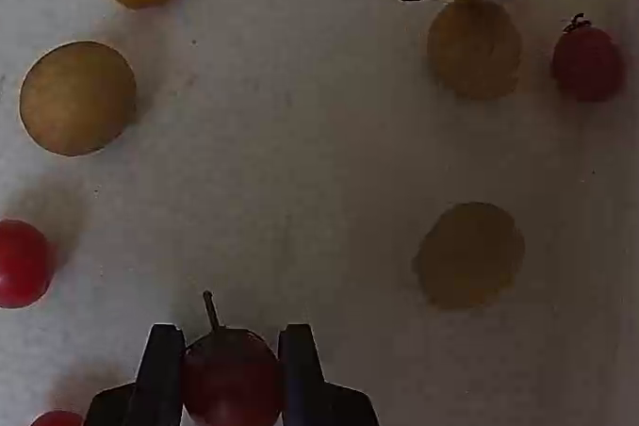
Query: How far into the scene is the dark red tomato seen at (x=10, y=266), counting from the camera in cm? Format: JSON
Result: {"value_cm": 11.5}
Query: From this vantage point, how far off is the white tray seen at (x=293, y=151) in cm? Format: JSON
Result: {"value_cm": 14.1}
Query: Not the length, the width: how wide is the dull yellow fruit seen at (x=78, y=91) in cm? Format: JSON
Result: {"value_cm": 2.7}
